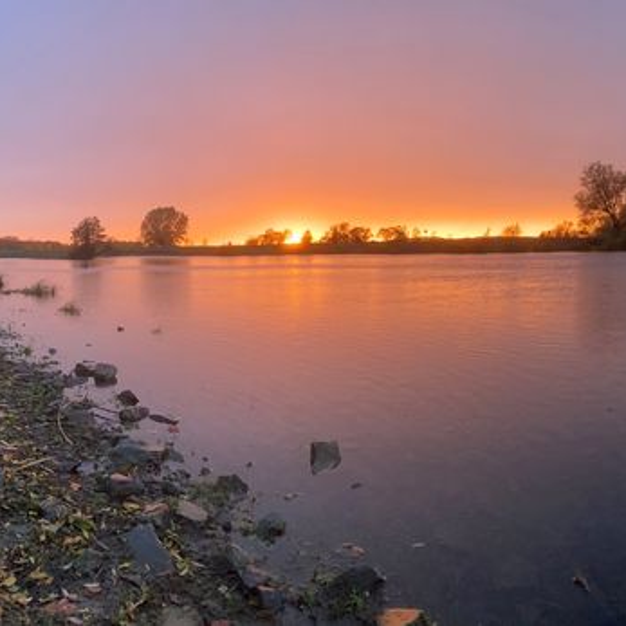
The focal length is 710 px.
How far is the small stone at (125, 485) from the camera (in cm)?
653.9
